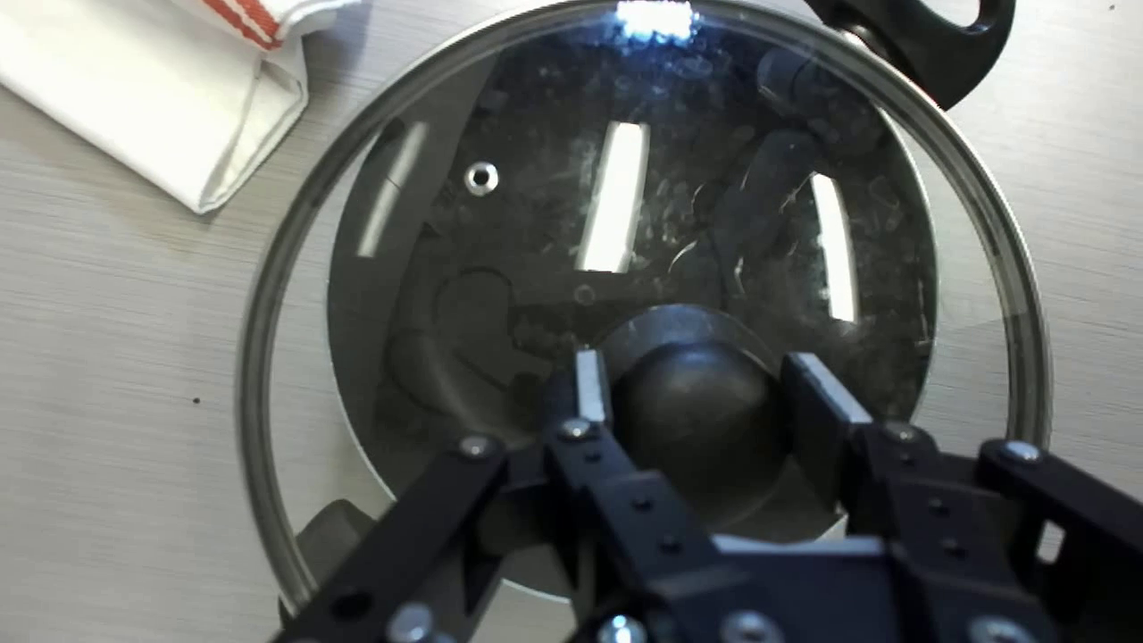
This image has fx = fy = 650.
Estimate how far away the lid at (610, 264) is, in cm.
20.6
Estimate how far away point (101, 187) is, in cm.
34.5
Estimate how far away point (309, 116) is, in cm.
34.4
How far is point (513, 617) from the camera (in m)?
0.382
